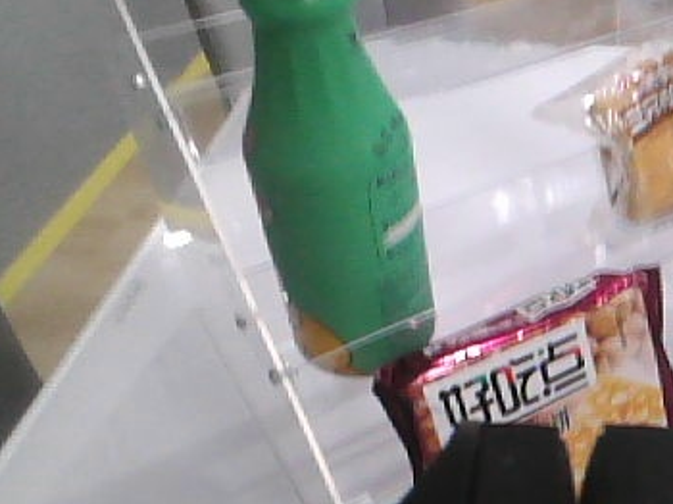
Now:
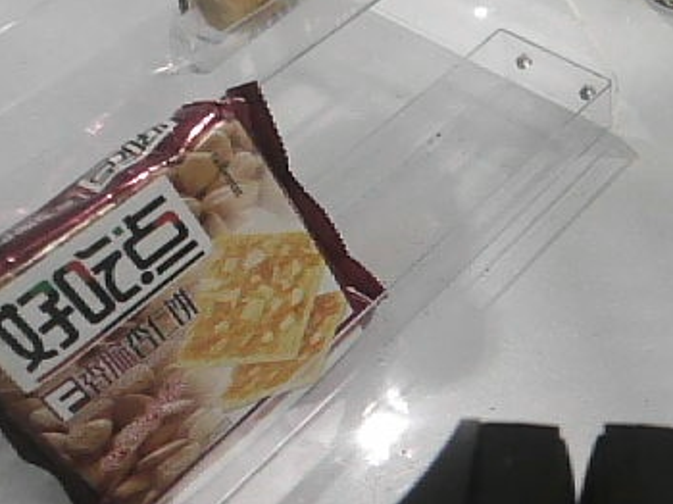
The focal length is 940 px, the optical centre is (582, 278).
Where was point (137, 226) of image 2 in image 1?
[553, 351]
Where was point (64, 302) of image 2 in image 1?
[490, 395]
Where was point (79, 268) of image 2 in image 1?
[508, 372]
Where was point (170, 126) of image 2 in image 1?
[591, 282]
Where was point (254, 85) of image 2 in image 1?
[657, 268]
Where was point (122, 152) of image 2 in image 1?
[551, 294]
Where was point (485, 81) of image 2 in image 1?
out of view
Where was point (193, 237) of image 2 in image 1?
[585, 370]
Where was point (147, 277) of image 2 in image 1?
[546, 392]
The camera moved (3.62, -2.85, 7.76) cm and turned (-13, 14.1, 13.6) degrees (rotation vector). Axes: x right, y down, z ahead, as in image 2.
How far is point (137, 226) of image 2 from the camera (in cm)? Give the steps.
Match in image 1: (553, 351)
Lens distortion: small
With the camera's turn undone = (553, 351) rotated by (13, -14.1, -13.6) degrees = (308, 170)
Shift in x = 308 - 137 = 171 px
Pixels from centre = 308 - 582 = -274 px
Depth = (focal length · move right - pixels from centre · move ahead) / shift = (940 · 3.62 - (-274) · 7.76) / 171 = (3402.8 - (-2126.24)) / 171 = 5529.04 / 171 = 32.3 cm
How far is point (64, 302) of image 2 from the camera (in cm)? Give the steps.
Match in image 1: (490, 395)
Lens distortion: small
With the camera's turn undone = (490, 395) rotated by (13, -14.1, -13.6) degrees = (254, 230)
Shift in x = 254 - 64 = 190 px
Pixels from centre = 254 - 582 = -328 px
Depth = (focal length · move right - pixels from centre · move ahead) / shift = (940 · 3.62 - (-328) · 7.76) / 190 = (3402.8 - (-2545.28)) / 190 = 5948.08 / 190 = 31.3 cm
